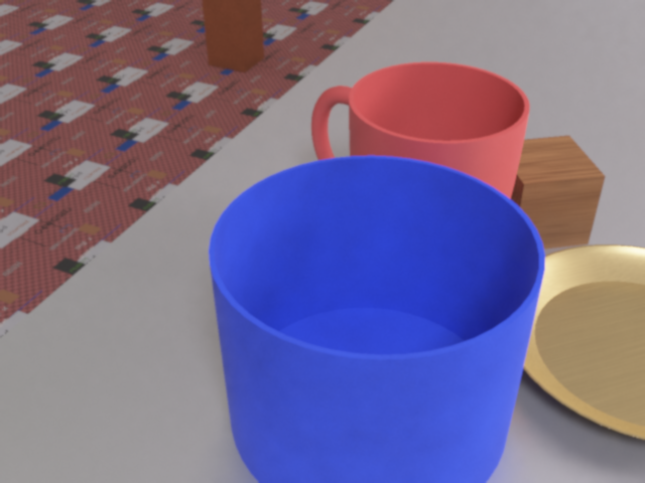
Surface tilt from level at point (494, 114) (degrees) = 88
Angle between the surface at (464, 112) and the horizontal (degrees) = 88
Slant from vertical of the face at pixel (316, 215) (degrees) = 0
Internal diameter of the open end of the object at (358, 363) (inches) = 4.8
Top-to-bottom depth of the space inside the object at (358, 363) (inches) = 3.5
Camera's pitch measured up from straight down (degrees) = 53
